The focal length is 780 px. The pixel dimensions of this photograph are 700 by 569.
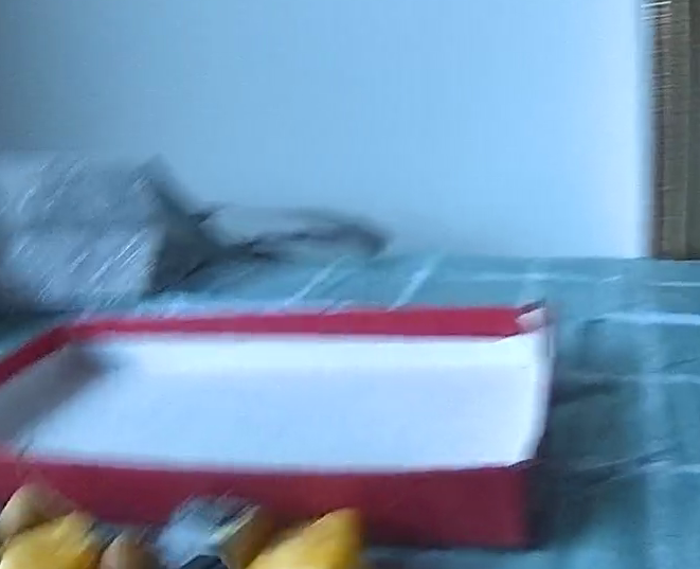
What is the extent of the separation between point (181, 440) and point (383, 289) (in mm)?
275

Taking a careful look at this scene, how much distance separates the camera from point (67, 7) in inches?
37.69

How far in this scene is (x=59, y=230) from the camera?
666 mm

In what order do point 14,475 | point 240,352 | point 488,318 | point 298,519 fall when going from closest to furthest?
point 298,519 → point 14,475 → point 488,318 → point 240,352

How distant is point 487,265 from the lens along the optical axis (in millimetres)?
684

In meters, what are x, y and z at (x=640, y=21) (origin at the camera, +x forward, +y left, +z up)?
(0.690, -0.266, 0.258)

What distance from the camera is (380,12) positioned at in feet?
2.771

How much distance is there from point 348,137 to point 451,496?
0.663m

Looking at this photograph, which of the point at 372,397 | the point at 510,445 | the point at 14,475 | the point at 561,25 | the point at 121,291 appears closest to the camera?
the point at 14,475

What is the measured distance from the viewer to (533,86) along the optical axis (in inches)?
32.03

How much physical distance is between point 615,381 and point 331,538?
22.8 centimetres

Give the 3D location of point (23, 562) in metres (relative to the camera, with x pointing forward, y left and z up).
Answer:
(0.253, 0.120, -0.093)

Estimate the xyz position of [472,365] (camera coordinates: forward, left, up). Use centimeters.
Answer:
(44.4, -7.0, -4.5)

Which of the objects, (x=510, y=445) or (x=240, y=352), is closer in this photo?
(x=510, y=445)

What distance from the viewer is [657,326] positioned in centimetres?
49.6

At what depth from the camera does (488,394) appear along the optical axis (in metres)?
0.406

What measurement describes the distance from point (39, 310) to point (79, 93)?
424 millimetres

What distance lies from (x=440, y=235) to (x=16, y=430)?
1.851ft

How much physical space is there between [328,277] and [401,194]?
23.3 centimetres

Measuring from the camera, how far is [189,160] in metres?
0.955

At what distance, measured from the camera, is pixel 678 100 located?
0.684m

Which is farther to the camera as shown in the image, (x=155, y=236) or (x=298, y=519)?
(x=155, y=236)

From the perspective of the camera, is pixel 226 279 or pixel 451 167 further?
pixel 451 167
